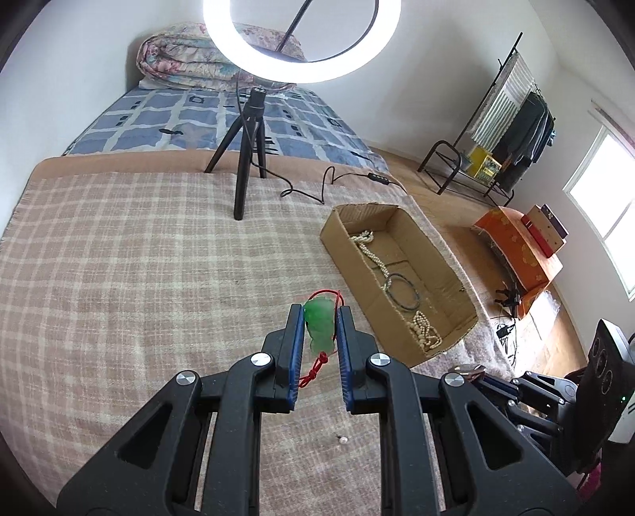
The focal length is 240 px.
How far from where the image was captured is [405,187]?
158.5 cm

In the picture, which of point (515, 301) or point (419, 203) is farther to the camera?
point (419, 203)

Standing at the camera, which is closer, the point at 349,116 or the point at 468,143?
the point at 349,116

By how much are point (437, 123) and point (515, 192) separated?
4.869ft

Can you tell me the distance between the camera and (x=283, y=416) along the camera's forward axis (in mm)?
209

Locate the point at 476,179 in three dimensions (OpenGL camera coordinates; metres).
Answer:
(1.472, 0.661, -1.872)

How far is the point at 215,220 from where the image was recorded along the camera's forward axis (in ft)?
1.146

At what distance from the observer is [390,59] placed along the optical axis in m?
1.289

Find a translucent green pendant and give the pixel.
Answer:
[318, 326]

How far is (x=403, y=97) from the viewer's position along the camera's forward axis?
156.6cm

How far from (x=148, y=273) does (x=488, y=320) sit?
0.614 metres

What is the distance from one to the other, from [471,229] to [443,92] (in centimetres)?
119.0

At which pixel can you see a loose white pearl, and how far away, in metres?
[342, 439], 0.205 metres

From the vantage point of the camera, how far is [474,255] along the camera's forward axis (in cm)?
133.9

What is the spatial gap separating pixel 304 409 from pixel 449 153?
233.7 centimetres

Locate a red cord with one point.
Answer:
[314, 367]

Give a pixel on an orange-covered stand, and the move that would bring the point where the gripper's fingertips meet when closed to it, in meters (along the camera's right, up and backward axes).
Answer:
(516, 246), offset (1.335, 0.061, -1.123)

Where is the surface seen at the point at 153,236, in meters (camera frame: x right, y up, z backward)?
(-0.229, 0.020, -0.285)

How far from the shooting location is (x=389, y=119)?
1.716 metres

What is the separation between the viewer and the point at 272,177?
474 millimetres

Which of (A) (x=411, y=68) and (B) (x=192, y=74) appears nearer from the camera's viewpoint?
(B) (x=192, y=74)
